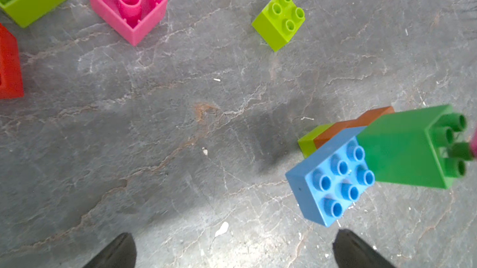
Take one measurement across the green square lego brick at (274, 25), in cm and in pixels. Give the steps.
True span: about 3.6 cm
Endpoints: (264, 38), (294, 4)
Span in pixels = sqrt((294 - 264)^2 + (38 - 4)^2) = 45 px
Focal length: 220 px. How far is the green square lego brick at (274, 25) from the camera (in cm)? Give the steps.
Distance from the camera = focal length * true span / span in pixels = 220 * 3.6 / 45 = 17.6 cm
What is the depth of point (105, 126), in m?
0.14
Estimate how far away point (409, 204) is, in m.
0.25
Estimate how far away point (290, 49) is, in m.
0.20
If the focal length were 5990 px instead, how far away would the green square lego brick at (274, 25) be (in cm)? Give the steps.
Distance from the camera = focal length * true span / span in pixels = 5990 * 3.6 / 45 = 479.2 cm
